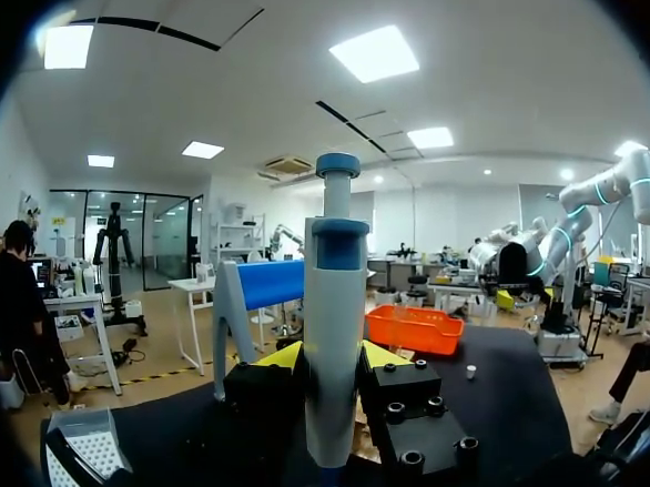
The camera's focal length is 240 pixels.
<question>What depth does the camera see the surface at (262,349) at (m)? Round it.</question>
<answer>2.1 metres.</answer>
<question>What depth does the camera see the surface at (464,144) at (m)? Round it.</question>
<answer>2.9 metres.</answer>
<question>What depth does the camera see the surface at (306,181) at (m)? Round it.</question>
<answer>5.0 metres.</answer>
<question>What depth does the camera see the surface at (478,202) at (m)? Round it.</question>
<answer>4.3 metres.</answer>
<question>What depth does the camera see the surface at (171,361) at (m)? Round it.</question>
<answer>1.6 metres.</answer>
